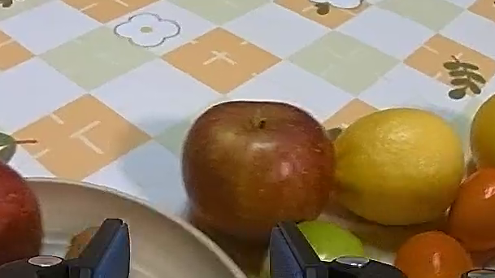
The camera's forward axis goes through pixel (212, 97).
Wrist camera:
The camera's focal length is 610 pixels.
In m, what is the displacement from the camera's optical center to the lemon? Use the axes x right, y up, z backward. (0.091, -0.033, -0.257)
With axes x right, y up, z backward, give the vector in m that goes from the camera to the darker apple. (0.026, -0.031, -0.241)
